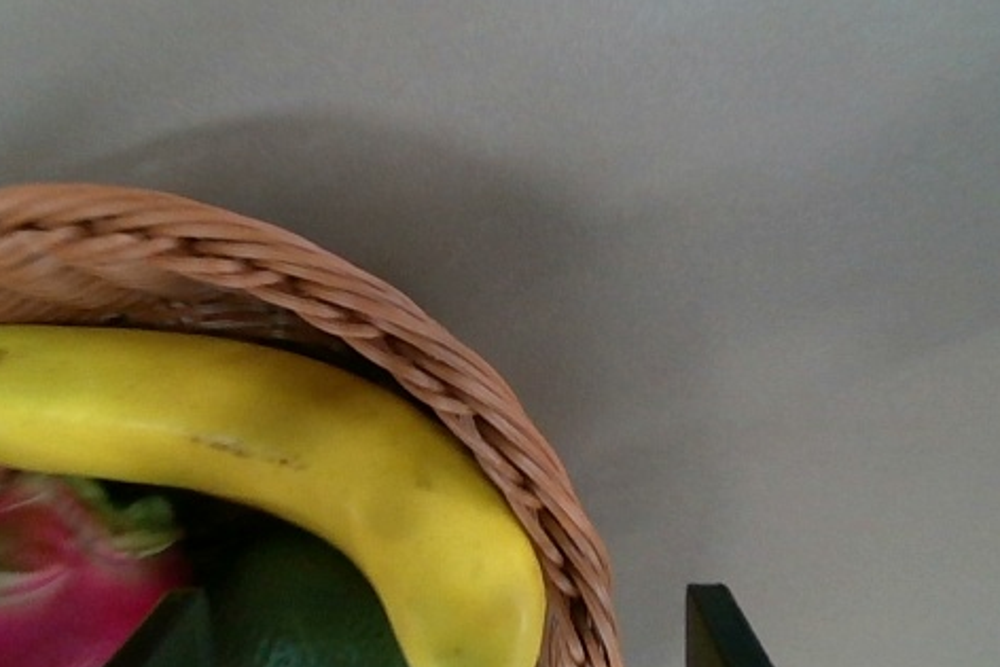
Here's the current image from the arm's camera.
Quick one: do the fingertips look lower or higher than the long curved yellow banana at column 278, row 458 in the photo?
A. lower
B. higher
A
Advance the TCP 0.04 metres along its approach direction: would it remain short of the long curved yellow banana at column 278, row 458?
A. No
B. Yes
A
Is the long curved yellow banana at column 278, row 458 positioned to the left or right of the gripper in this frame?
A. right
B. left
B
